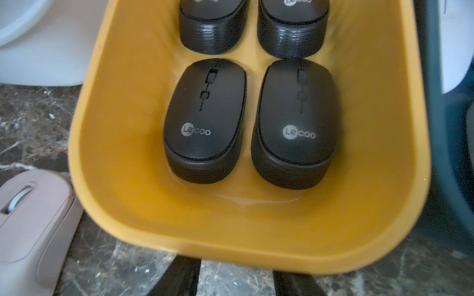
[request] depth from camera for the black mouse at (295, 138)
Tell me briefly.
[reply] Estimated at 10.7 centimeters.
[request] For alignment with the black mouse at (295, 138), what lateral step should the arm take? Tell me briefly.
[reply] I'd say 3.7 centimeters to the right.
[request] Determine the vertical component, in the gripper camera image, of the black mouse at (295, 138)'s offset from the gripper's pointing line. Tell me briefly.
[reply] Shift 4.5 centimeters up to line up.
